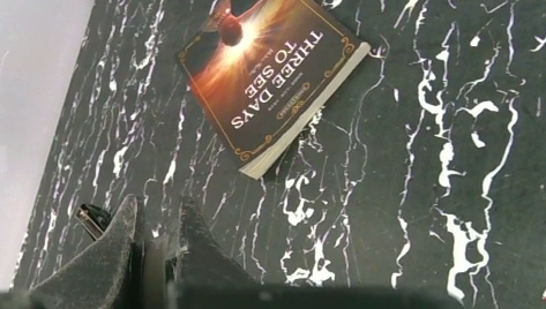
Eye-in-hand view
The spot at pixel (251, 217) appears at a camera distance of forty-four centimetres.
Measured point to point, the spot at pixel (42, 254) and the spot at pixel (226, 209) are forty-one centimetres apart.
The photo places the spot at pixel (42, 254) at a depth of seventy-one centimetres.
The depth of the spot at pixel (226, 209) exceeds that of the spot at pixel (447, 29) by ten centimetres.
Along the camera's viewing axis, the spot at pixel (418, 31) is thirty-eight centimetres out.
The spot at pixel (528, 19) has a depth from the camera of thirty-three centimetres.
The spot at pixel (8, 160) appears at a camera distance of eighty centimetres.
